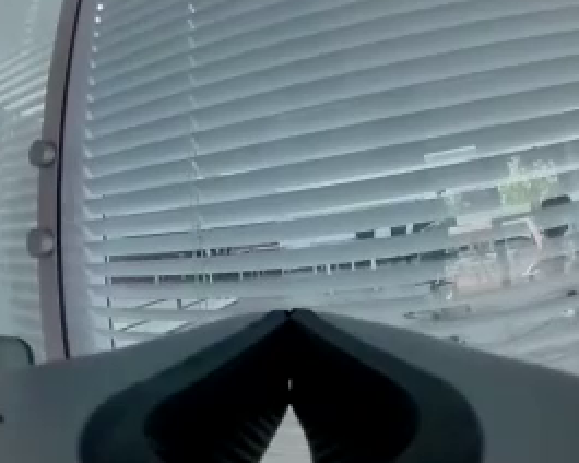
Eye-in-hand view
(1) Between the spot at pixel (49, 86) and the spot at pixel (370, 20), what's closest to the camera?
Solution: spot at pixel (370, 20)
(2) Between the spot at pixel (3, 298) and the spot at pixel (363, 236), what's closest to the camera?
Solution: spot at pixel (363, 236)
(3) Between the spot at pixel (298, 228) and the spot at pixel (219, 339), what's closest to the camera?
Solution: spot at pixel (219, 339)
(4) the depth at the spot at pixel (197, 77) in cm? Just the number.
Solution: 25.2
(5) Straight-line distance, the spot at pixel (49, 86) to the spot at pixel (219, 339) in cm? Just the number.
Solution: 38.8
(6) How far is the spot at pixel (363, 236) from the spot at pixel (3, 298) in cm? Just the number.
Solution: 41.4
